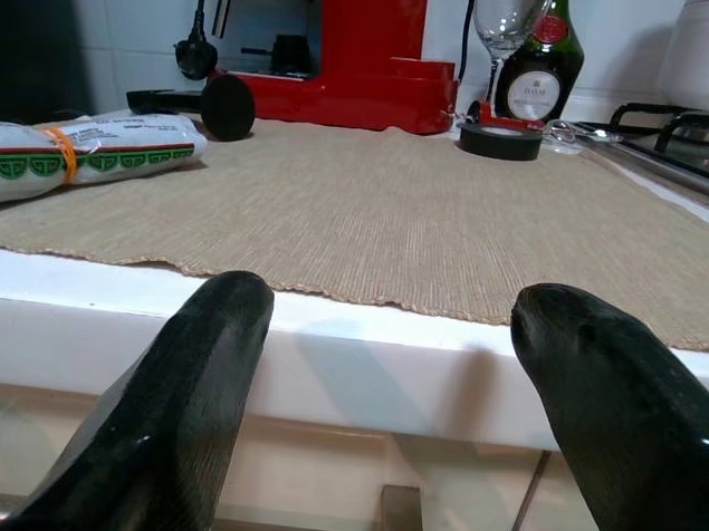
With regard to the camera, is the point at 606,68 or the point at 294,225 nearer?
the point at 294,225

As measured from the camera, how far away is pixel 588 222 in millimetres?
235

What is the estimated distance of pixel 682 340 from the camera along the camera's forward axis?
0.14m

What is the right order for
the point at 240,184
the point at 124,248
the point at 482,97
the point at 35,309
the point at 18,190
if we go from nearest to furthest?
the point at 35,309 → the point at 124,248 → the point at 18,190 → the point at 240,184 → the point at 482,97

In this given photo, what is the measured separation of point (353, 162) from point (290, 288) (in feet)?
0.60

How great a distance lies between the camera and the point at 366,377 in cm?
13.0

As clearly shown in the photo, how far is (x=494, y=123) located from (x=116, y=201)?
394mm

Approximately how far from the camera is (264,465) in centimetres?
16.5

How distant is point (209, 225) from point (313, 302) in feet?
0.23

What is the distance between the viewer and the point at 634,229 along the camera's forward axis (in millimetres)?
232

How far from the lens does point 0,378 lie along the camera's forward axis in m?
0.14

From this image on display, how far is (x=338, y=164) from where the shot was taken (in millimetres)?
304

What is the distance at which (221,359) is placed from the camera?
0.238 ft

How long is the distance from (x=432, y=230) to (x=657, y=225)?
0.437 feet

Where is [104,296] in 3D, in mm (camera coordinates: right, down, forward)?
(-74, 9, 133)

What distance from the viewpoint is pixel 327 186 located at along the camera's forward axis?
0.25m

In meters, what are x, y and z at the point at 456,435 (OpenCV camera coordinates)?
(0.031, 0.052, 0.138)

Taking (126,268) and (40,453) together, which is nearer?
(126,268)

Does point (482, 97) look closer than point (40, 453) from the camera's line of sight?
No

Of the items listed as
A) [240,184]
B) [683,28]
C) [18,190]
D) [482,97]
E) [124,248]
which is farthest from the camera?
[482,97]

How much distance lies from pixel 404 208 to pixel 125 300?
139 mm

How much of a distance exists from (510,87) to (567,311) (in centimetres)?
51.7

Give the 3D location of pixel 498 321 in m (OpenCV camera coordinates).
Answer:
(0.044, 0.017, 0.138)
